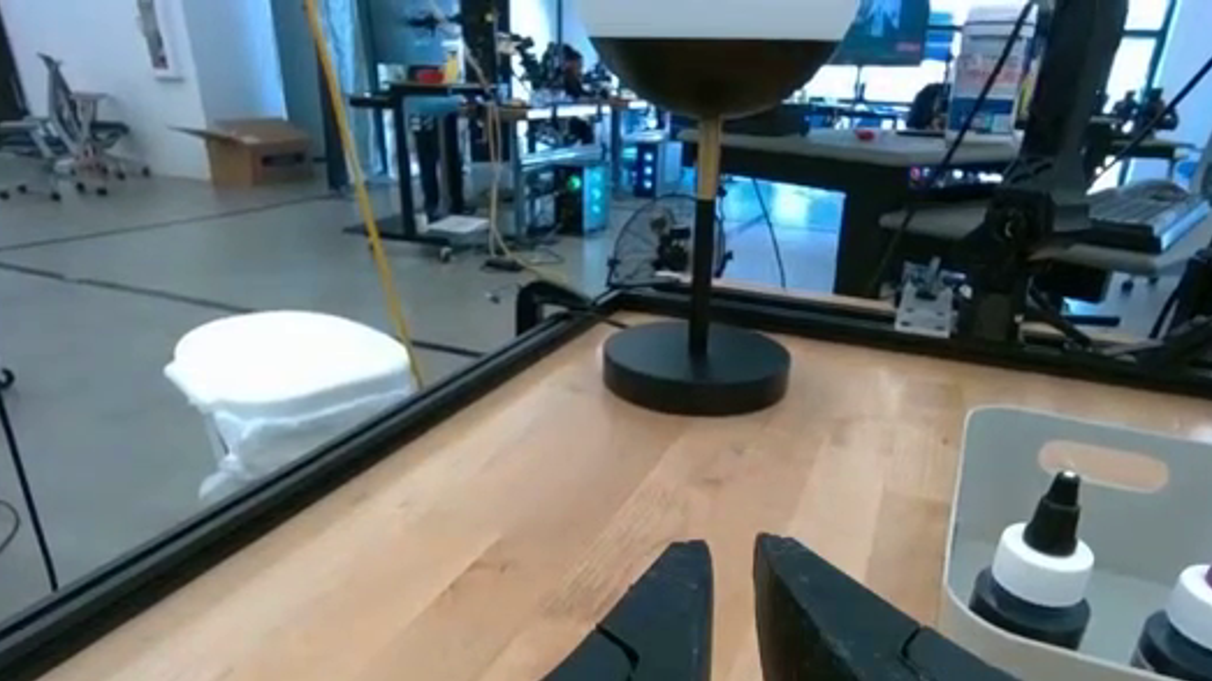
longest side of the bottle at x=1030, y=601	5.4 cm
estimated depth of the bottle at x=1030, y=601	23.4 cm
